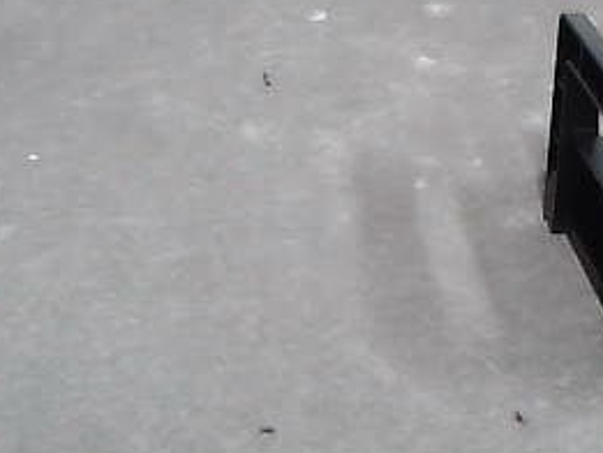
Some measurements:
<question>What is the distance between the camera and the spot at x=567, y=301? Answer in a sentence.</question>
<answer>Judging by eye, the spot at x=567, y=301 is 341 mm from the camera.</answer>
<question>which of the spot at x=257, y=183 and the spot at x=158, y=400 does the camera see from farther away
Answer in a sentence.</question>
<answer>Depth comparison of the spot at x=257, y=183 and the spot at x=158, y=400: the farther is the spot at x=257, y=183.</answer>
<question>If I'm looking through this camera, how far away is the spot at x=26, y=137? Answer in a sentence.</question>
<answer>The camera is separated from the spot at x=26, y=137 by 463 mm.</answer>
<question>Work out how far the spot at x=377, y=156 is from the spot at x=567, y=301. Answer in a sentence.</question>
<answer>The direct distance between the spot at x=377, y=156 and the spot at x=567, y=301 works out to 123 mm.</answer>
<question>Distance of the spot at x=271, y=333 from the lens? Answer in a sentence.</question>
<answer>In camera coordinates, the spot at x=271, y=333 has a depth of 335 mm.</answer>
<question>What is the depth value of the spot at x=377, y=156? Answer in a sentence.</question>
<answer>Seen from the camera, the spot at x=377, y=156 lies at a depth of 435 mm.</answer>
